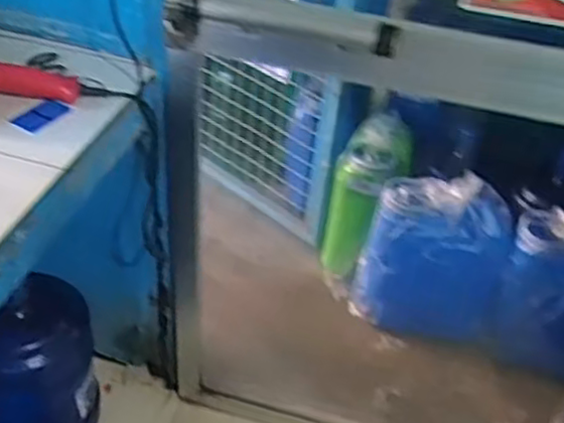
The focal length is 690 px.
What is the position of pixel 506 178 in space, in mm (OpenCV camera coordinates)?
(634, -93, 1957)

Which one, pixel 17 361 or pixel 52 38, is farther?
pixel 17 361

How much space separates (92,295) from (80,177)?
1.987 ft

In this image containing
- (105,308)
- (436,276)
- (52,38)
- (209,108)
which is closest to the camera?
(52,38)

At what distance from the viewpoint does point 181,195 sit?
4.077 ft

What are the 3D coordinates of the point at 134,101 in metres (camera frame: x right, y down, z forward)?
(-0.228, -0.170, 1.056)

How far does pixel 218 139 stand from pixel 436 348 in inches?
36.78

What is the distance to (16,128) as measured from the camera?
39.33 inches

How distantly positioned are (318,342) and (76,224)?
0.71 meters

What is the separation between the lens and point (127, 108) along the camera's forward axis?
3.413 feet

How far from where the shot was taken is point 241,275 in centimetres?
187.1

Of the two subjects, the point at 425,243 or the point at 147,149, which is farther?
the point at 425,243

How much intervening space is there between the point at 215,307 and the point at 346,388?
381 millimetres

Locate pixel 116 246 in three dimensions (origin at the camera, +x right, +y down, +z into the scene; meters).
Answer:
(-0.347, 0.073, 1.433)

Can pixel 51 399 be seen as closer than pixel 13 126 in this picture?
No

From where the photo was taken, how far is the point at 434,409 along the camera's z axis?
1689 mm

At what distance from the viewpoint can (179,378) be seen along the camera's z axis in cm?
157.5

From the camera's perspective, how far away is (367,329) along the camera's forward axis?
1.87 meters

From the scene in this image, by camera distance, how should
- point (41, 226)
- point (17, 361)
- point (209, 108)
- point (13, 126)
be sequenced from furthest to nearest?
point (209, 108) > point (17, 361) > point (13, 126) > point (41, 226)

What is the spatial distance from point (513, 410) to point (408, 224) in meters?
0.56

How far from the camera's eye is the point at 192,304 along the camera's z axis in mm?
1459

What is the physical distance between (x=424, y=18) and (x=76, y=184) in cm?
124.5

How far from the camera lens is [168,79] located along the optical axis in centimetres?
112.6
